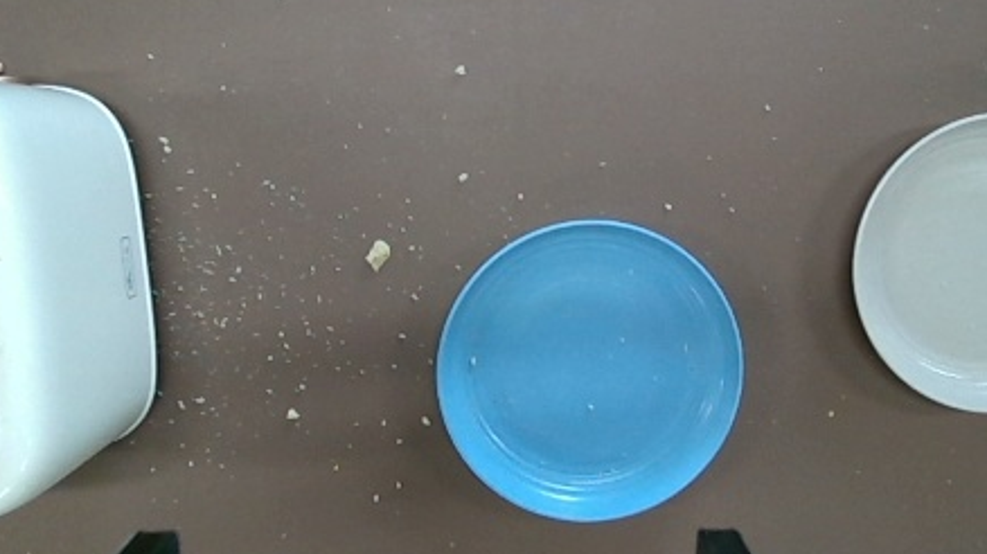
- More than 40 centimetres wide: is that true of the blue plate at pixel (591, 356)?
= nope
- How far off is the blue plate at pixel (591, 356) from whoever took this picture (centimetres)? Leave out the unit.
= 58
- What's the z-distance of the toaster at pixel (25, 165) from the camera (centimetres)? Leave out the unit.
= 43
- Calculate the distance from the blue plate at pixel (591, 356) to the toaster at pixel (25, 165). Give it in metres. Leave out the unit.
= 0.35
